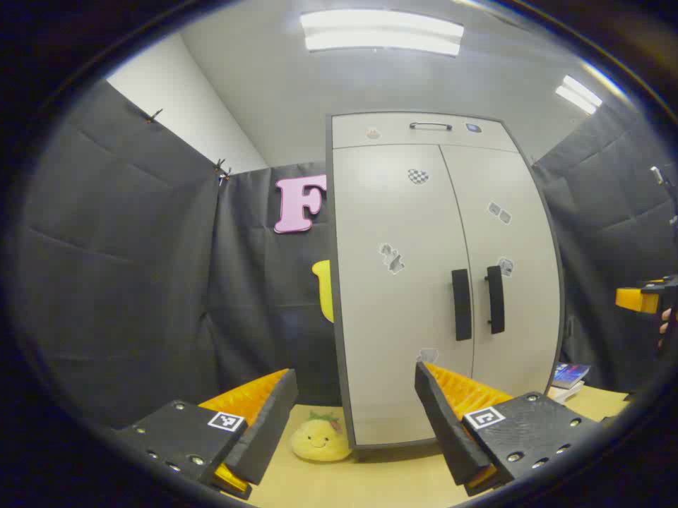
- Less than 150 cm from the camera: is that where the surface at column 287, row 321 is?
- yes
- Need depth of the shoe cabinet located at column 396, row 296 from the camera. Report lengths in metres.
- around 0.411 m
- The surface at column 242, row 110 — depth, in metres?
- around 1.736 m
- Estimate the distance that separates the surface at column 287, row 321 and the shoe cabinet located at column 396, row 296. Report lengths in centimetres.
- around 64.6 cm
